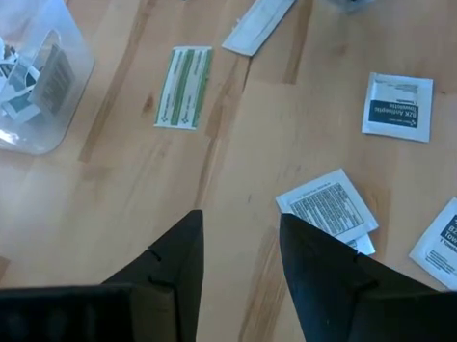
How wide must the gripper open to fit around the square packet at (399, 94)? 50 mm
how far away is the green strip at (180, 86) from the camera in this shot 292 mm
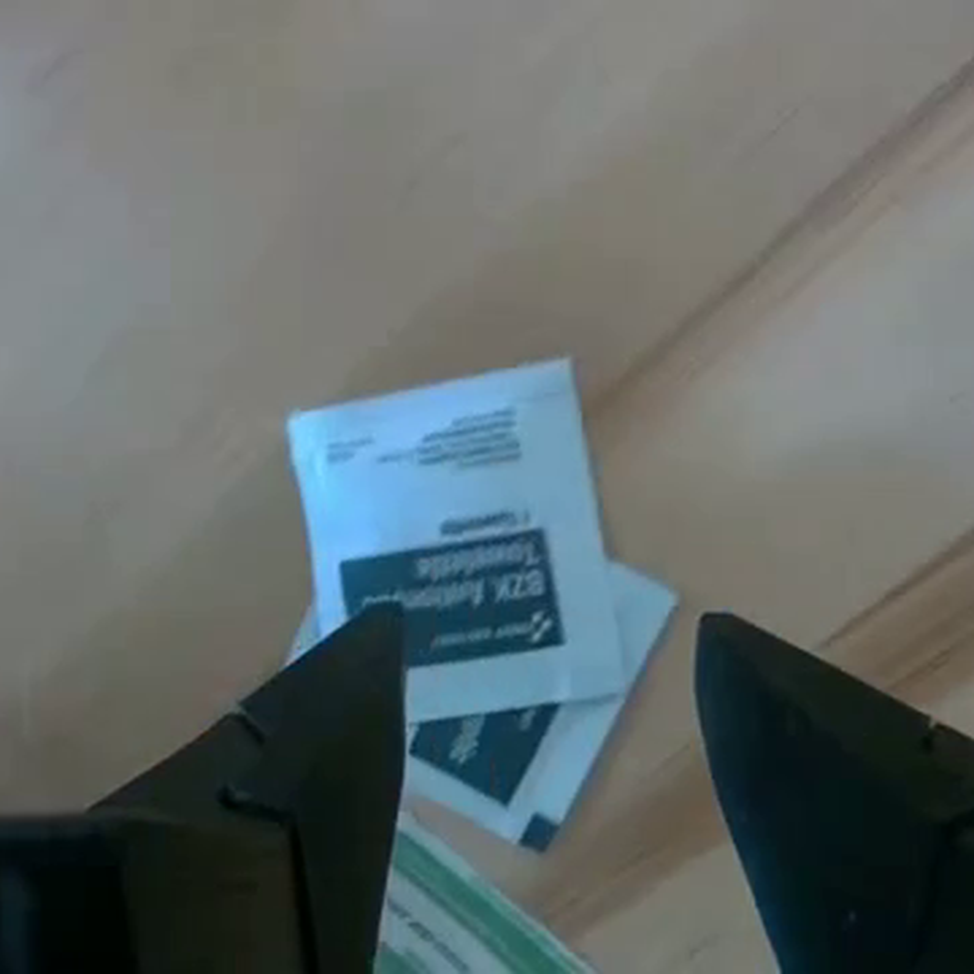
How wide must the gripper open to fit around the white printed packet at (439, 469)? 51 mm
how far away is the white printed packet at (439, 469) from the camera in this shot 152 mm
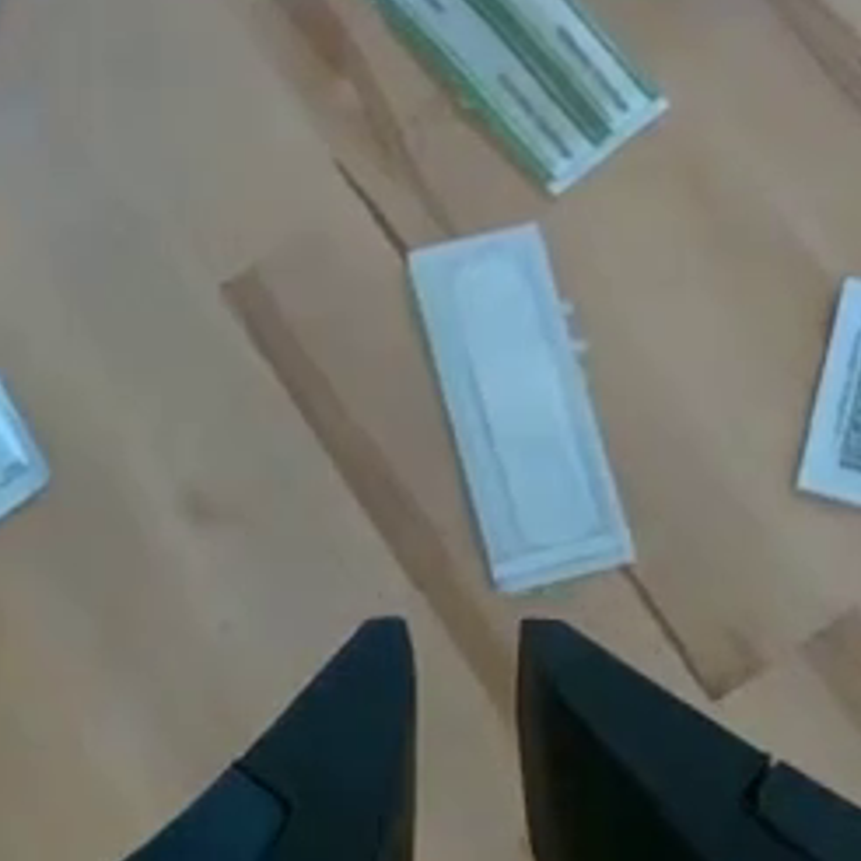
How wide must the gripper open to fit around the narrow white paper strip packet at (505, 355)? 34 mm
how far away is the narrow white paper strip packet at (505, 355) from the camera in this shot 286 mm
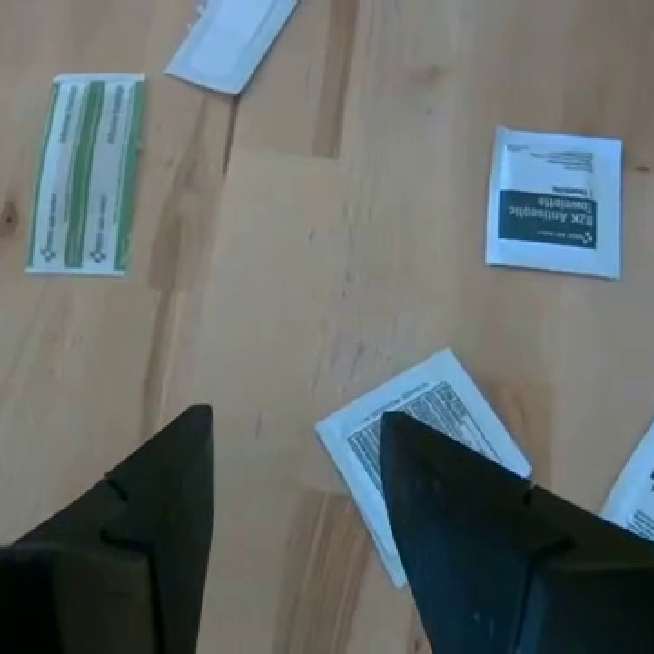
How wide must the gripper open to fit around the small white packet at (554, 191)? 49 mm
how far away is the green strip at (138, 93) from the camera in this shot 246 mm
